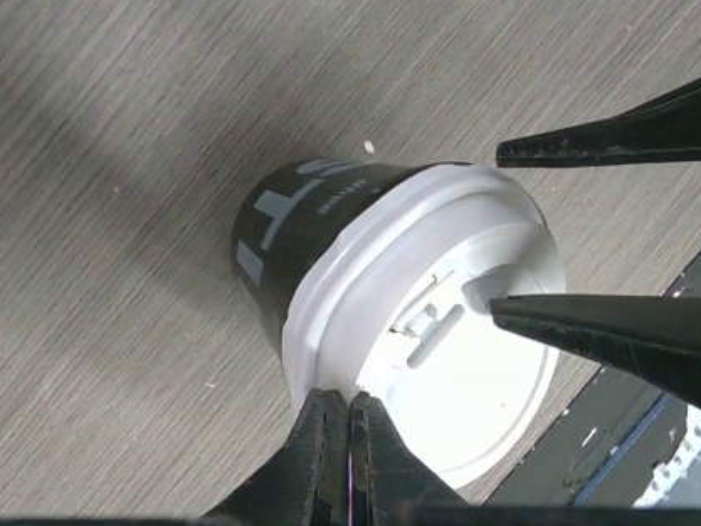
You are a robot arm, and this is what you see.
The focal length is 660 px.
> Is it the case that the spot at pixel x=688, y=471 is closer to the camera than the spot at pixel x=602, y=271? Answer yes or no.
no
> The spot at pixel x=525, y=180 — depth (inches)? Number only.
11.8
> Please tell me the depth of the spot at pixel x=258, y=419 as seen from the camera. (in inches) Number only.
11.0
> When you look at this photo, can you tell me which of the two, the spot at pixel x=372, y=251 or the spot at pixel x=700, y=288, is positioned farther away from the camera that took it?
spot at pixel x=700, y=288
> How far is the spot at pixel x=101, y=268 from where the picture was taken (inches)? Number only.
9.3
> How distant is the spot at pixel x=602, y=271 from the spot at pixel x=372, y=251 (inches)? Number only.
9.0
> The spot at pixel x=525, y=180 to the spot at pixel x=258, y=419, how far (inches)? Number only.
6.3
